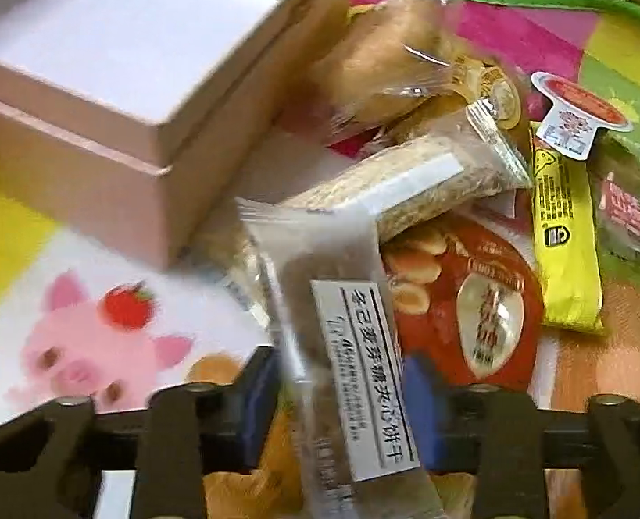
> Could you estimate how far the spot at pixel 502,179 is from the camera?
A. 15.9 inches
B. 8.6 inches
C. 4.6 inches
B.
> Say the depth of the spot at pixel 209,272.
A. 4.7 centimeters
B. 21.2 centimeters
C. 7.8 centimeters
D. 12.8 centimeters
B.
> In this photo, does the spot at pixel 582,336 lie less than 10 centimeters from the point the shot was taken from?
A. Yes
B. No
B.
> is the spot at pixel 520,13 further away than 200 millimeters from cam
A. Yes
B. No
A.
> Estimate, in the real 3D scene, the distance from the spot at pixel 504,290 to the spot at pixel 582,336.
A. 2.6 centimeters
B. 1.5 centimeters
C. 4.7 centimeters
C.
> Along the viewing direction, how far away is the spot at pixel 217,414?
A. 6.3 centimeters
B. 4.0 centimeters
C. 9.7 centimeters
C.
